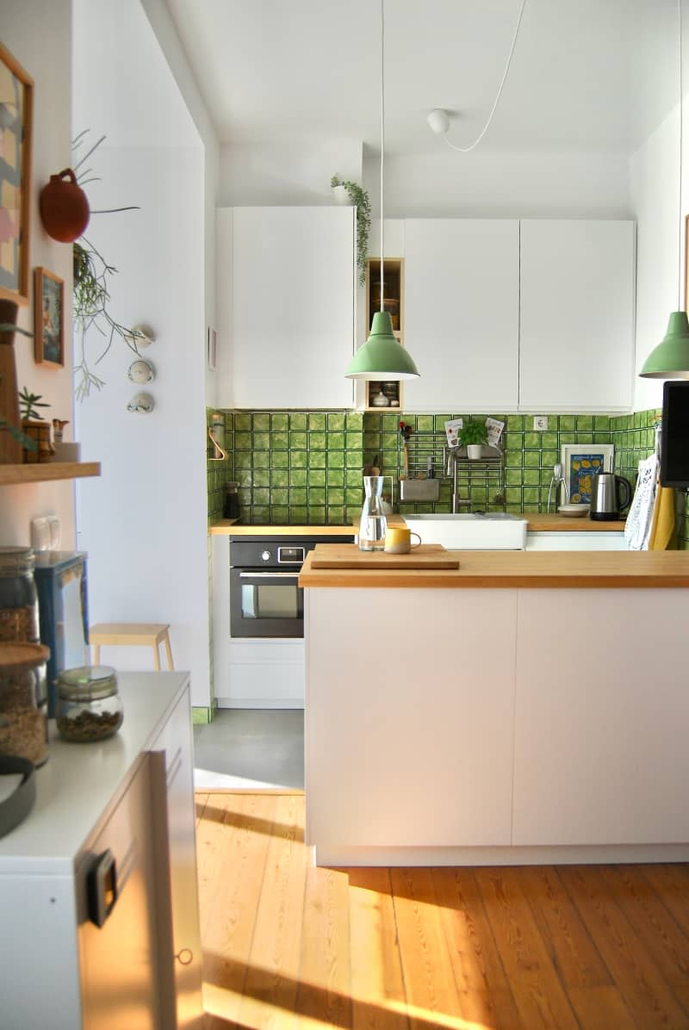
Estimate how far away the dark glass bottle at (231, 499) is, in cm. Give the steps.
Edge pixels: (231, 482), (231, 520)
Actual size: about 21.2 cm
Apparent size = 520 - 482 = 38 px
Focal length: about 790 px
Distance from the camera = focal length * actual size / apparent size = 790 * 21.2 / 38 = 440.7 cm
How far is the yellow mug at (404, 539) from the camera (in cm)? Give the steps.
Edge pixels: (384, 540), (421, 540)
Actual size: about 12.1 cm
Apparent size = 421 - 384 = 37 px
Distance from the camera = focal length * actual size / apparent size = 790 * 12.1 / 37 = 258.4 cm
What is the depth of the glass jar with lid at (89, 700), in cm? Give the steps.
Edge pixels: (89, 665), (89, 743)
Actual size: about 13.5 cm
Apparent size = 743 - 665 = 78 px
Distance from the camera = focal length * actual size / apparent size = 790 * 13.5 / 78 = 136.7 cm
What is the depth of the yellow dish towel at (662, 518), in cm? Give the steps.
Edge pixels: (668, 488), (658, 551)
Actual size: about 30.4 cm
Apparent size = sqrt((668 - 658)^2 + (551 - 488)^2) = 64 px
Distance from the camera = focal length * actual size / apparent size = 790 * 30.4 / 64 = 375.2 cm
